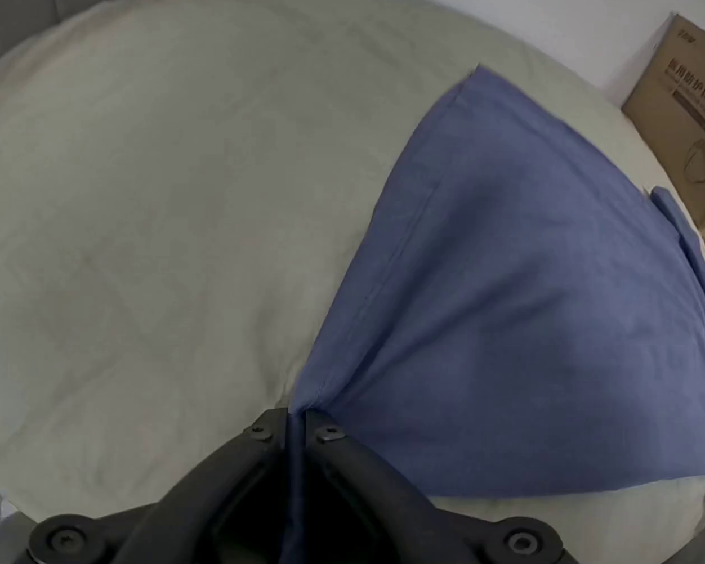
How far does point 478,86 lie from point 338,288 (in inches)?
12.91

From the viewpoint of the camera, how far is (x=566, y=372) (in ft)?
0.509

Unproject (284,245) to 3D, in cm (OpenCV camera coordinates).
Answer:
(-3.2, -1.7, 14.7)

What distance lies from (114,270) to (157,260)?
22 millimetres

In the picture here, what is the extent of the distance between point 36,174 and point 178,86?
0.132m

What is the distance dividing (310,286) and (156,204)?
0.092 meters

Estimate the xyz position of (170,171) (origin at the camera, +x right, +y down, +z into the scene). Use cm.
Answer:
(-10.1, -6.3, 15.2)

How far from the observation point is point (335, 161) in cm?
18.6

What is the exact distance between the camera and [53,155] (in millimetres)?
137

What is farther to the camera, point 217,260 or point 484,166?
point 484,166

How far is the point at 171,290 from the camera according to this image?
12.1cm

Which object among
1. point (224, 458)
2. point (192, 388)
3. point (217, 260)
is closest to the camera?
point (224, 458)

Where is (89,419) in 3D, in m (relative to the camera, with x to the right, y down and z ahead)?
(-0.098, 0.055, 0.086)

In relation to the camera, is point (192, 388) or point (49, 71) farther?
point (49, 71)

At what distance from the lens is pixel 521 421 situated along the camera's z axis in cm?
13.8

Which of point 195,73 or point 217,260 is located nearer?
point 217,260

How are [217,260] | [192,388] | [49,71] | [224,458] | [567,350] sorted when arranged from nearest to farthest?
[224,458]
[192,388]
[217,260]
[567,350]
[49,71]

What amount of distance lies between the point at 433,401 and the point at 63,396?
0.514 ft

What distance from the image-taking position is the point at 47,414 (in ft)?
0.260

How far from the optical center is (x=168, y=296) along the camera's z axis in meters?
0.119

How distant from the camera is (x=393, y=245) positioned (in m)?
0.164

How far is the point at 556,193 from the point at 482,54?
0.356m

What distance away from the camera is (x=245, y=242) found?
0.467 feet
